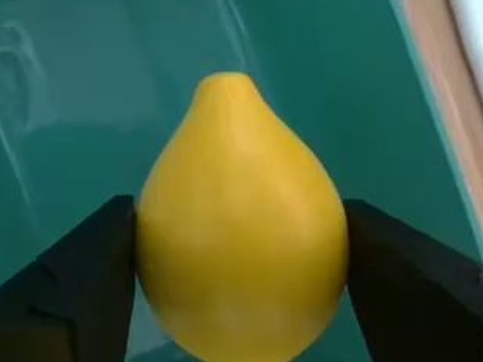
To grasp the yellow toy lemon, the gripper must open about 46 millimeters.
The range from the camera to the yellow toy lemon is 91 millimeters.
